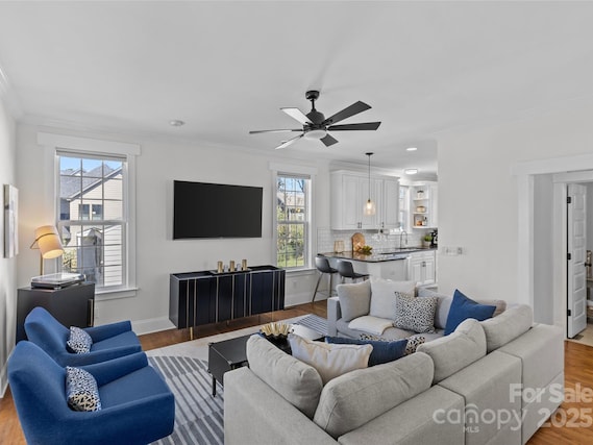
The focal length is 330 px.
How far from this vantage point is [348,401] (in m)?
1.35

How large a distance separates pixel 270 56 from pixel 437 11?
1078 millimetres

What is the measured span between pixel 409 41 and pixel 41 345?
3.11 m

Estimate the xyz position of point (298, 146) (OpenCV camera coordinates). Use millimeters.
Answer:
(28, -1188, 5197)

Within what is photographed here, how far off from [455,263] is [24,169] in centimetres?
522

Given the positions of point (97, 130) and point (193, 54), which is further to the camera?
point (97, 130)

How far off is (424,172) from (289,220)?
388 centimetres

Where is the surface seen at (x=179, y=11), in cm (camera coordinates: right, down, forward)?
(-66, -119, 185)

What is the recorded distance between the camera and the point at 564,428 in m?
2.39

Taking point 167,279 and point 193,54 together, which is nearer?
point 193,54

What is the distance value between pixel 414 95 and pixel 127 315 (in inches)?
163

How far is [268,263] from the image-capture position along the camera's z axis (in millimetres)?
5408

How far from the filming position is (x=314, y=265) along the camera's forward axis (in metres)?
6.01

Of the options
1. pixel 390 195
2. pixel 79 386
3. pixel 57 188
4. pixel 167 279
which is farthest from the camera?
pixel 390 195

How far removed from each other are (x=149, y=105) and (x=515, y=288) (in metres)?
4.43

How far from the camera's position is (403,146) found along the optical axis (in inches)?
202

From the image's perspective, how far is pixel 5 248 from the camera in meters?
2.85

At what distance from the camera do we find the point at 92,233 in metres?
4.02

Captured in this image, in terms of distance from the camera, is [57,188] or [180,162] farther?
[180,162]

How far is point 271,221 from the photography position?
5414 millimetres

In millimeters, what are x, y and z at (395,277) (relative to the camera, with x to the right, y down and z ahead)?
(1681, 942, 5740)

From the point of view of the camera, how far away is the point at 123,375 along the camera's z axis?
87.3 inches

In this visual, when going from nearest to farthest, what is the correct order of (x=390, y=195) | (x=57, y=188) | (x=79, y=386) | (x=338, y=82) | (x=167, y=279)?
(x=79, y=386) → (x=338, y=82) → (x=57, y=188) → (x=167, y=279) → (x=390, y=195)
